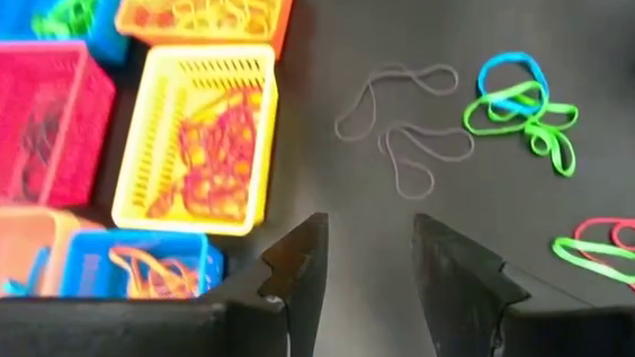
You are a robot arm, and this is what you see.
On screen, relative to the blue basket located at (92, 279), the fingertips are higher.
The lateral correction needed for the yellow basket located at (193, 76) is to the left.
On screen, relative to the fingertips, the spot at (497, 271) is lower.
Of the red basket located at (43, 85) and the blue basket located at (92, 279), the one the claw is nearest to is the blue basket.
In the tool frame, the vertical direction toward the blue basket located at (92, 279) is down.
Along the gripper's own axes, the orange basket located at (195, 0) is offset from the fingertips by 16 cm to the left, 9 cm up and 33 cm forward.
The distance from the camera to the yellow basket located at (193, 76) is 34 cm.
